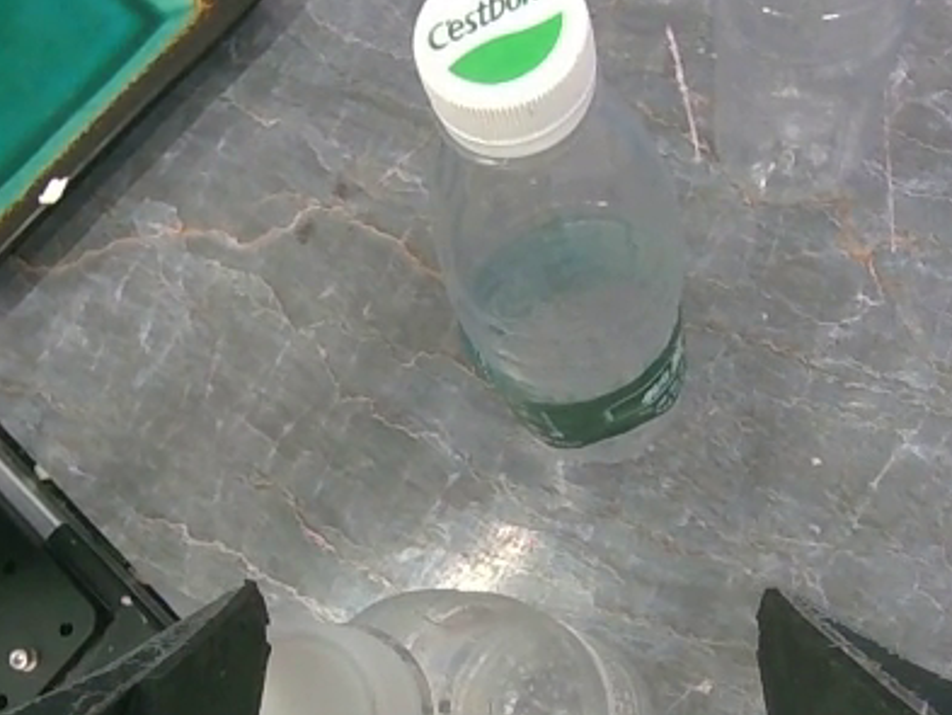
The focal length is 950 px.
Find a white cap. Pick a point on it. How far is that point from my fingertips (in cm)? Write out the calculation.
Where the fingertips would meet: at (511, 614), depth ≈ 14.9 cm
White cap: at (505, 32), depth ≈ 16.5 cm
Ahead = object depth - fingertip depth = 16.5 - 14.9 = 1.6 cm
Right of the fingertips ≈ -0.1 cm
Down from the fingertips ≈ -9.9 cm
Straight-line distance = sqrt(ahead^2 + right^2 + down^2) = sqrt(1.6^2 + (-0.1)^2 + (-9.9)^2) = 10.0 cm
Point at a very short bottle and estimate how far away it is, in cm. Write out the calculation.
Pixel: (558, 231)
Opposite edges: (434, 232), (659, 165)
Size in pixels = sqrt((659 - 434)^2 + (232 - 165)^2) = 235 px
Physical size ≈ 5.4 cm
Distance from the camera = focal length * physical size / size in pixels = 950 * 5.4 / 235 = 21.8 cm
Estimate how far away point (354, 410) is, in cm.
40.3
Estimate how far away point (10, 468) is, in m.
0.426
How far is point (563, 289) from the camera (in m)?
0.220
